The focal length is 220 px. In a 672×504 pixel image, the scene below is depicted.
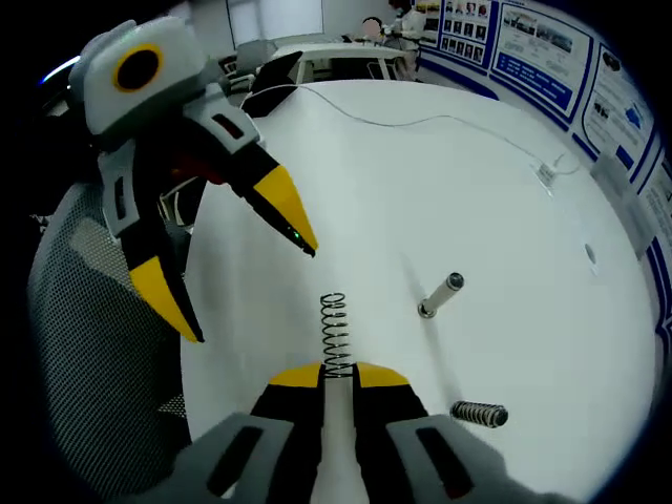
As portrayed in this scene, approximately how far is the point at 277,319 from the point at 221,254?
0.094 meters

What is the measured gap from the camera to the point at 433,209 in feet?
0.740

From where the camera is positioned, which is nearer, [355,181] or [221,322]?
[221,322]

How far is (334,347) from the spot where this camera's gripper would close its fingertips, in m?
0.033

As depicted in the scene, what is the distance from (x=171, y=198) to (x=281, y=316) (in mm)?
785

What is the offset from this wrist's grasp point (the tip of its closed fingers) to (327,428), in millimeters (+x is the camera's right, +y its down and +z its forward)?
(-13, 62, 1)

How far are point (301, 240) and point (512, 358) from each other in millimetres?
206

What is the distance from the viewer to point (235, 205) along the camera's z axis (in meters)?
0.236

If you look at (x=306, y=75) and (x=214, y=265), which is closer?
(x=214, y=265)

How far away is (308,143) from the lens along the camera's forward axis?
0.978ft

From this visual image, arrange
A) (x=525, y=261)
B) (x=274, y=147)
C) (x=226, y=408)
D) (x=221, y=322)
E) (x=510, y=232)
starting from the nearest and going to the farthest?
1. (x=226, y=408)
2. (x=221, y=322)
3. (x=525, y=261)
4. (x=510, y=232)
5. (x=274, y=147)

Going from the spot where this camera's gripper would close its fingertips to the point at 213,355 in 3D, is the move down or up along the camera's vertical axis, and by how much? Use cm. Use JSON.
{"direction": "down", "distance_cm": 1.9}

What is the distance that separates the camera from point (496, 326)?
159mm

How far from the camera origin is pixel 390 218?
0.719 ft

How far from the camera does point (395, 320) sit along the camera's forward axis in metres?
0.168

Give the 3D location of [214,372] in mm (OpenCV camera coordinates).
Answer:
(-104, 94, 146)

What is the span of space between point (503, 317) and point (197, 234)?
1.093ft

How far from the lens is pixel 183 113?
0.085 metres

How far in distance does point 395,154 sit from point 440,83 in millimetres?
3566

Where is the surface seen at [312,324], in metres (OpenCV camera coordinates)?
(-0.021, 0.051, 0.168)

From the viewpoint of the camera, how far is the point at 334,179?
25.2 centimetres

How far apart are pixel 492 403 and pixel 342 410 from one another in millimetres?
129

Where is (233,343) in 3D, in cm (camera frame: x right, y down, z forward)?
(-8.8, 7.0, 15.9)

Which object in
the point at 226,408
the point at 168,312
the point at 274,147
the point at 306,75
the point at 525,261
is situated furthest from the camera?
the point at 306,75

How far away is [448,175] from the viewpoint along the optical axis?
25.7 centimetres

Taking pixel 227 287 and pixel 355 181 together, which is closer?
pixel 227 287

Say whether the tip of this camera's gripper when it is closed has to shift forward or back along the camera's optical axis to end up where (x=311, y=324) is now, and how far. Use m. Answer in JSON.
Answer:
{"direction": "forward", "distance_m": 0.043}
